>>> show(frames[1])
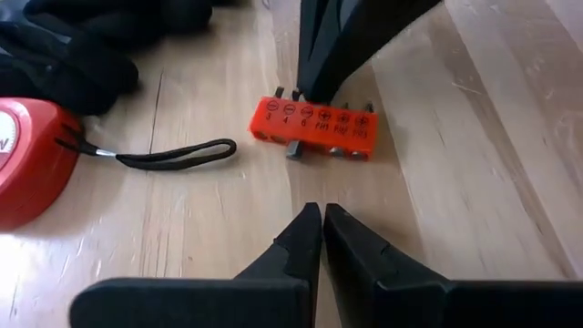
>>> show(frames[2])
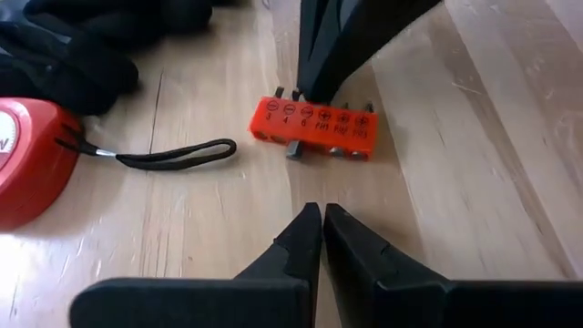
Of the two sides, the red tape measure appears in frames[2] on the left.
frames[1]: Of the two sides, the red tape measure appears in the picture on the left.
